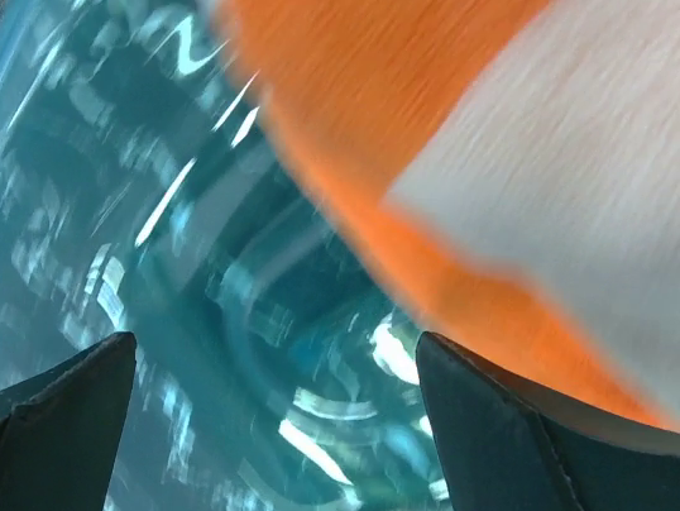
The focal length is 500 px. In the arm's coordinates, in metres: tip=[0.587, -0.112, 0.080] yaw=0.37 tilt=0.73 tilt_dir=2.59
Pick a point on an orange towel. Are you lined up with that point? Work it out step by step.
Orange towel: pixel (372, 137)
Where the gripper would land if lowered vertically: (349, 284)
Gap right in the picture ≈ 0.012 m
Gap up in the picture ≈ 0.058 m
Picture right, in the arm's axes = (cos(yaw), sin(yaw)) = (cos(0.37), sin(0.37)) = (0.932, 0.362)
Picture up, in the arm's axes = (-sin(yaw), cos(yaw)) = (-0.362, 0.932)
Move = gap right * picture right + gap up * picture up = 0.012 * (0.932, 0.362) + 0.058 * (-0.362, 0.932) = (-0.010, 0.058) m
Target = tip + move = (0.587, -0.112) + (-0.010, 0.058) = (0.577, -0.054) m
Distance to move = sqrt((-0.010)^2 + 0.058^2) = 0.059 m
Lined up (within 0.02 m)? 0.059 >= 0.02, so no
